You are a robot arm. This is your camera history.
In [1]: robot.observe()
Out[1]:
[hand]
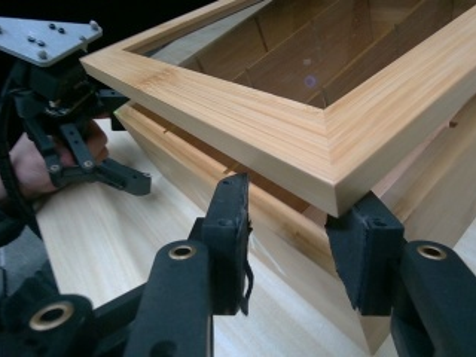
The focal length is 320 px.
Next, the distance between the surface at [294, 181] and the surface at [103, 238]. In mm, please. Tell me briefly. I get 241 mm.
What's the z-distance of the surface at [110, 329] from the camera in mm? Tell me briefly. That's 65 mm.
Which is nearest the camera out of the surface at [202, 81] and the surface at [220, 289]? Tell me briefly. Should be the surface at [220, 289].
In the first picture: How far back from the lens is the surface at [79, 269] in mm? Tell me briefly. Depth: 264 mm.
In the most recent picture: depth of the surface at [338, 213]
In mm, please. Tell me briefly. The camera is 74 mm from the surface at [338, 213].
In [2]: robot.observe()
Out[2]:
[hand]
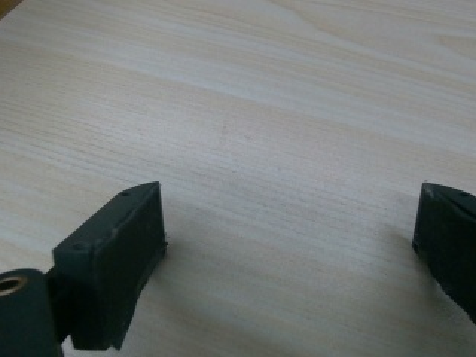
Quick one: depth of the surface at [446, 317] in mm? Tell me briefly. Roughly 92 mm from the viewpoint.
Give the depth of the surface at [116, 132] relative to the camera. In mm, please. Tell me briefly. About 131 mm from the camera.
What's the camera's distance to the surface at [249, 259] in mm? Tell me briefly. It's 104 mm away.
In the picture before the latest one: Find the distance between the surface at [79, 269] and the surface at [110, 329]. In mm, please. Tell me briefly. Around 227 mm, point to point.
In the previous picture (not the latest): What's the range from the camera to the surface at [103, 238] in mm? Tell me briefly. The camera is 280 mm from the surface at [103, 238].
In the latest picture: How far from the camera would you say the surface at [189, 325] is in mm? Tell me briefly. It's about 96 mm away.
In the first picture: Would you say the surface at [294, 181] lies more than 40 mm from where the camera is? yes
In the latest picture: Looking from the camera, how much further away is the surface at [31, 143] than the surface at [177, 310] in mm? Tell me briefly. Something like 32 mm.
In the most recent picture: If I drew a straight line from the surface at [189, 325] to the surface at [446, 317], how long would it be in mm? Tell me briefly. About 77 mm apart.
